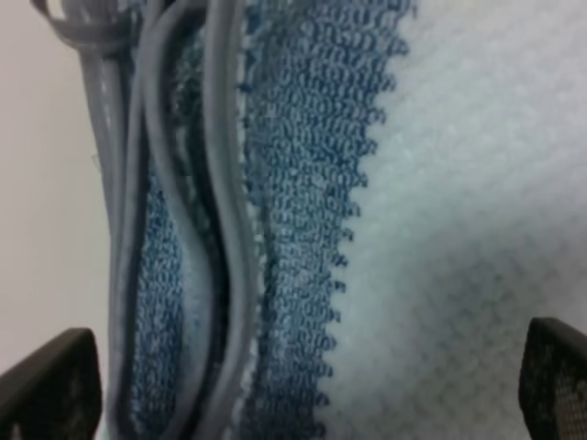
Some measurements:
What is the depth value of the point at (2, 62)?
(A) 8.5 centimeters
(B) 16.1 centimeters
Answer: B
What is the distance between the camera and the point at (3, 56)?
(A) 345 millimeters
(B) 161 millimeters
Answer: B
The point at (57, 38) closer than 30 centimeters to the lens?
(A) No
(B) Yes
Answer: B
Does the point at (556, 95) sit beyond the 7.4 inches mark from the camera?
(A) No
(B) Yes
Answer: A
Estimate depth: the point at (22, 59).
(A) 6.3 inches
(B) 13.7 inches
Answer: A
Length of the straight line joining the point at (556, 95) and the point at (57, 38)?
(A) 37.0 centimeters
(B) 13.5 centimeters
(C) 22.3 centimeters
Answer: B
